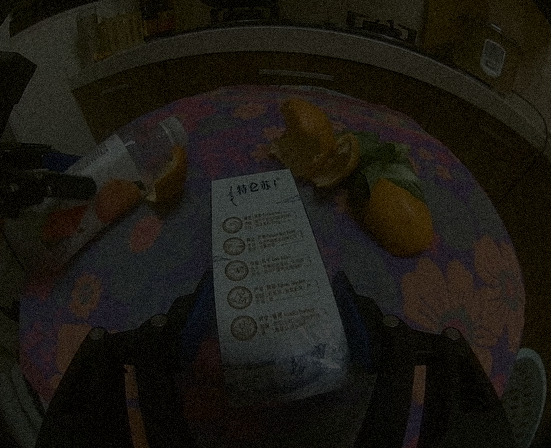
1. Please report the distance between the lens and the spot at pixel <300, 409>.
9.2 centimeters.
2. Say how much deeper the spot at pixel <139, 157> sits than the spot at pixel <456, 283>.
2.8 centimeters.
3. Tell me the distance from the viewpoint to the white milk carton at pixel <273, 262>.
10.0 centimeters.
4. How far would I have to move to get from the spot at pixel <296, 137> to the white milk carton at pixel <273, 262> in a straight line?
11.9 centimeters.
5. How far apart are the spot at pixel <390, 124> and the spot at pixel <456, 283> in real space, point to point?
23.6 centimeters.
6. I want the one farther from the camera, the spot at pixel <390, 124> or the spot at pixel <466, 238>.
The spot at pixel <390, 124>.
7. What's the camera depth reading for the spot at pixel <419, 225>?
13.5 centimeters.
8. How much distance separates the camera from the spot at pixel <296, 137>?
17.7 centimeters.
